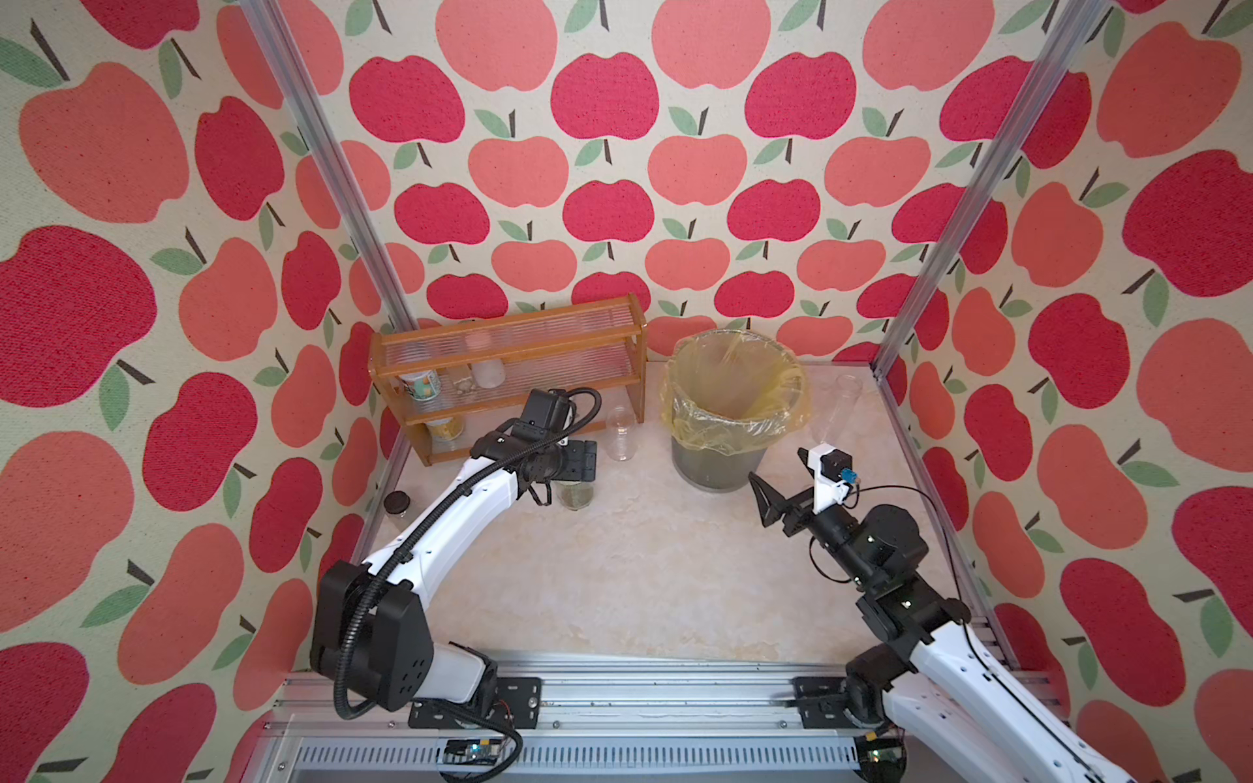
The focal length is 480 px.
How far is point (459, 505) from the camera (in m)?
0.51
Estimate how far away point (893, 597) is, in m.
0.58
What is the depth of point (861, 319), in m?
1.17
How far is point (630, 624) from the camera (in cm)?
83.5
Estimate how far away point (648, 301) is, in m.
1.14
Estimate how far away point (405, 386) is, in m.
0.93
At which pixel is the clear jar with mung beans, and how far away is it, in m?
(620, 421), 0.993 m
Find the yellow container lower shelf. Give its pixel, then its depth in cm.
(448, 428), 102.3 cm
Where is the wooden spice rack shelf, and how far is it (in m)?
(429, 380), 0.930 m
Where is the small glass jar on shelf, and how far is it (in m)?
(466, 389), 0.964 m
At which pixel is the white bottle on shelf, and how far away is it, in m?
(489, 373), 0.971 m
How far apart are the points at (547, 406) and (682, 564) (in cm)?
44.8
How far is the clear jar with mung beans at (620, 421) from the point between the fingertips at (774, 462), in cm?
35.6
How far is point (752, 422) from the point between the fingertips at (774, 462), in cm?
7.7
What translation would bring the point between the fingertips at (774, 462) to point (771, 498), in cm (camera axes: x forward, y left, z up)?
-7.8, 2.9, -4.1
